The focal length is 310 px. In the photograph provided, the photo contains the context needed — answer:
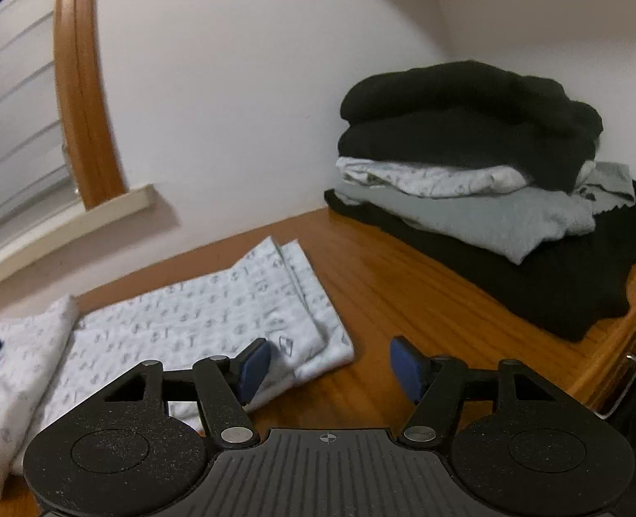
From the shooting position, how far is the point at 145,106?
0.330m

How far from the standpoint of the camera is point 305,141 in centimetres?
42.0

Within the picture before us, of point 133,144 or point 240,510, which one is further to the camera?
point 133,144

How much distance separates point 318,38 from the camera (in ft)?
1.242

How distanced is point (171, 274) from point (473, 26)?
667 mm

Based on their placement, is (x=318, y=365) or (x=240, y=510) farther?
(x=318, y=365)

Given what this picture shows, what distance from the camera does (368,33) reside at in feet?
1.308

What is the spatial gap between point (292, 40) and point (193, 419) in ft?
1.509

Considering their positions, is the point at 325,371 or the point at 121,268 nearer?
the point at 325,371

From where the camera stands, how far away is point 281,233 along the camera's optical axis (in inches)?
15.01

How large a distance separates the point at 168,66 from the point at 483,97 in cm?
37.9

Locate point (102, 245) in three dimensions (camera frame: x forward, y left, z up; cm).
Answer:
(36.4, 30.4, 2.3)

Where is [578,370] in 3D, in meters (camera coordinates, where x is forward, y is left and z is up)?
(0.110, -0.132, -0.055)

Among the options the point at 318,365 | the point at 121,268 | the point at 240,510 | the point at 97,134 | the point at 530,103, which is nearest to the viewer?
the point at 240,510

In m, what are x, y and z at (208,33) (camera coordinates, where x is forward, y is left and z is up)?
(0.328, 0.152, 0.312)

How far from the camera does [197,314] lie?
23.8cm

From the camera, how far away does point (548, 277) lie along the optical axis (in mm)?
159

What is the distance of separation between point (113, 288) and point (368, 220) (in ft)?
1.128

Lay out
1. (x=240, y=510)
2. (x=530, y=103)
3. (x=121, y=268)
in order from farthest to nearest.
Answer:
(x=121, y=268) > (x=530, y=103) > (x=240, y=510)

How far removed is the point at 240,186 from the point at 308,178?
9.6cm

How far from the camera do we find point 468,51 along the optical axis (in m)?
0.460

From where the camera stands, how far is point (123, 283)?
0.364 meters

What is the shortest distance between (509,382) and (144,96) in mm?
454
